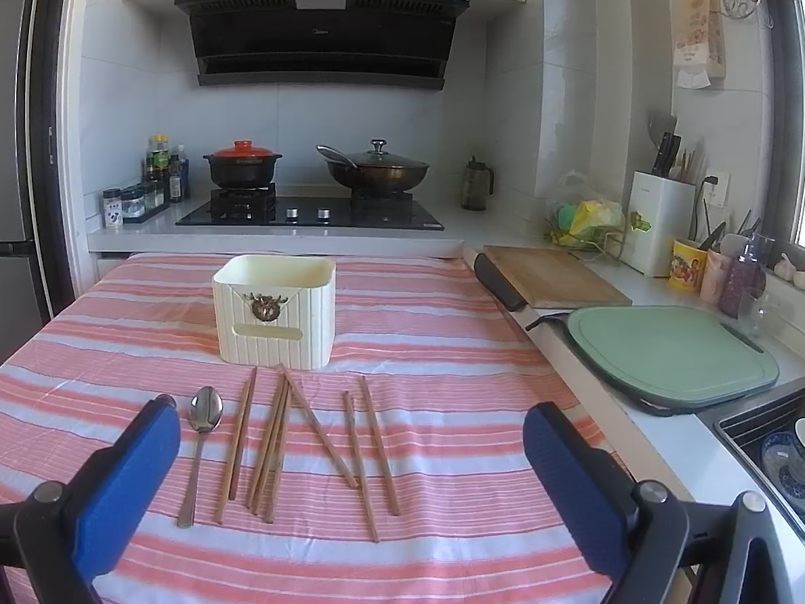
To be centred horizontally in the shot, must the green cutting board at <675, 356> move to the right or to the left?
left
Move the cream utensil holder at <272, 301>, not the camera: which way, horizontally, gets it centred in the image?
right
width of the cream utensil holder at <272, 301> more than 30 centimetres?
No.
